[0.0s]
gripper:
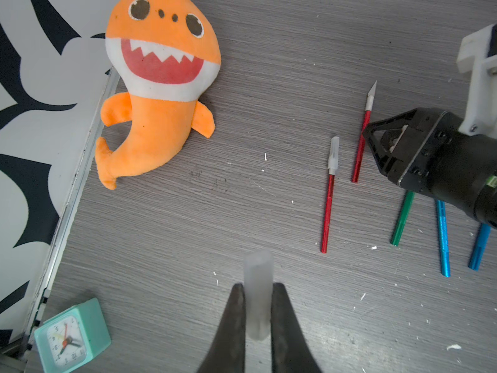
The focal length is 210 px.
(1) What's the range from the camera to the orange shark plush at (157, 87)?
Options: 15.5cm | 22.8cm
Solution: 22.8cm
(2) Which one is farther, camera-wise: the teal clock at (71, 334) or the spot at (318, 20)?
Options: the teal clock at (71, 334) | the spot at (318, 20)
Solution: the spot at (318, 20)
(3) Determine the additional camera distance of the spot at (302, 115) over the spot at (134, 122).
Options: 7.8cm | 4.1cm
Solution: 4.1cm
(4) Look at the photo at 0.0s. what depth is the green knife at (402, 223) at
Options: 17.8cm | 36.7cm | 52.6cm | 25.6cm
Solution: 25.6cm
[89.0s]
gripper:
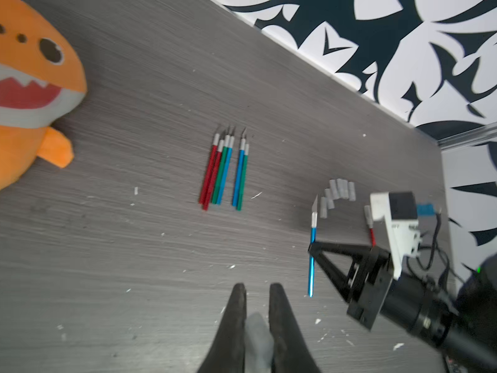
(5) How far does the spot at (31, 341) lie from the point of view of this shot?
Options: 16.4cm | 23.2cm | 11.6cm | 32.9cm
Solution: 23.2cm
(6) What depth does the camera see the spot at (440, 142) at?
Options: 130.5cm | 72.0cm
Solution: 72.0cm
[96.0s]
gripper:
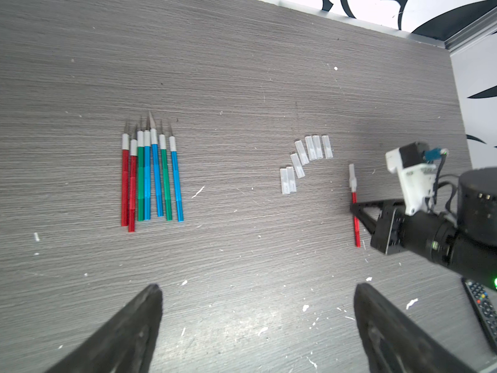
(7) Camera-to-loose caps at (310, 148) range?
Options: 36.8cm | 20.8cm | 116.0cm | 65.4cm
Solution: 36.8cm
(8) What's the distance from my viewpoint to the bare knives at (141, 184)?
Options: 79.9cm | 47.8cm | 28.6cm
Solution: 28.6cm
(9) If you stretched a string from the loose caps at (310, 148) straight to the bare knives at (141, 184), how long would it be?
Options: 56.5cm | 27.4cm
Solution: 27.4cm
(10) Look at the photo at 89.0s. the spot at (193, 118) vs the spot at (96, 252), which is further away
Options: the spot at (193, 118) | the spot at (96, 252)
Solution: the spot at (193, 118)
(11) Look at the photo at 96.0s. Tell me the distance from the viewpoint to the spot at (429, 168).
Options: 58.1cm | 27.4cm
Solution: 27.4cm
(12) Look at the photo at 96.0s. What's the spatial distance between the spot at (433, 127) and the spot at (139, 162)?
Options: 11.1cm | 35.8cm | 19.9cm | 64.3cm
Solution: 64.3cm
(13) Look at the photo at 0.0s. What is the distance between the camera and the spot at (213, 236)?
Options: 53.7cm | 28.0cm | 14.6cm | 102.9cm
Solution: 28.0cm
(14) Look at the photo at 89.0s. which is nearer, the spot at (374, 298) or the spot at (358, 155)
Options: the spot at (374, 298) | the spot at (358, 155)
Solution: the spot at (374, 298)
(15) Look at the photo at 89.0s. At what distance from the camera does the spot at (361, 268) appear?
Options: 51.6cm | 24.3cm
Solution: 24.3cm
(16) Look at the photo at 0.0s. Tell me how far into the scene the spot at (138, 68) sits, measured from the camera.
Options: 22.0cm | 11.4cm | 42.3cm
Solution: 22.0cm
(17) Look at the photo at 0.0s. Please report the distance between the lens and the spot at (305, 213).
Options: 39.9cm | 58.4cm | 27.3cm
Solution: 27.3cm
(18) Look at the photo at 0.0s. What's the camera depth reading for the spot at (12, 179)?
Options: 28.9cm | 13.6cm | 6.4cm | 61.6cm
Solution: 28.9cm
